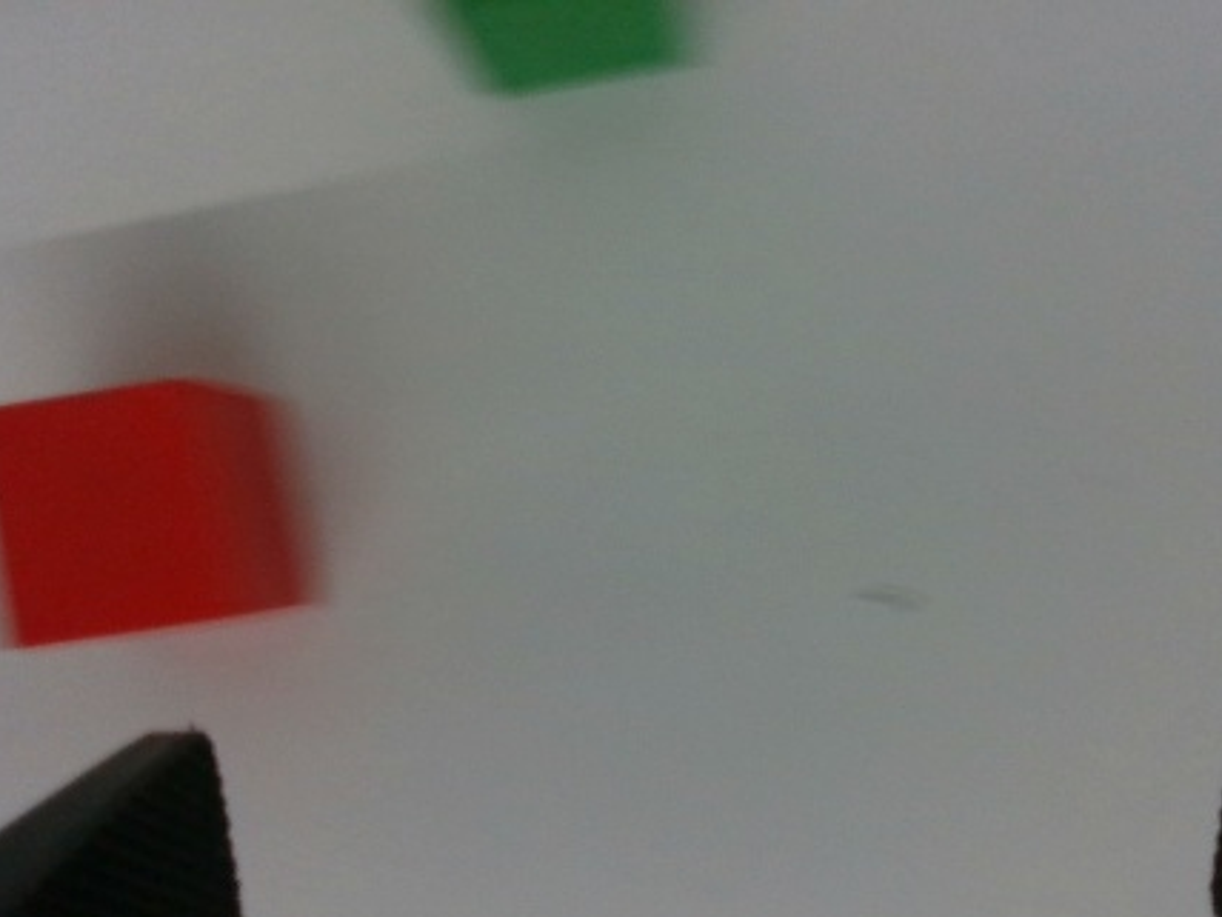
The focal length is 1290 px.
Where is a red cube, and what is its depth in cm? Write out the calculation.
Position in the image: (141, 512)
Edges: (125, 387), (159, 630)
Size in pixels = √((159 − 125)² + (630 − 387)²) = 245 px
True size ≈ 4.9 cm
Distance = focal length × true size ÷ size in pixels = 1290 × 4.9 ÷ 245 = 25.8 cm
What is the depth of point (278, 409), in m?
0.310
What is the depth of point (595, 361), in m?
0.307
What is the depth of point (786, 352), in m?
0.305
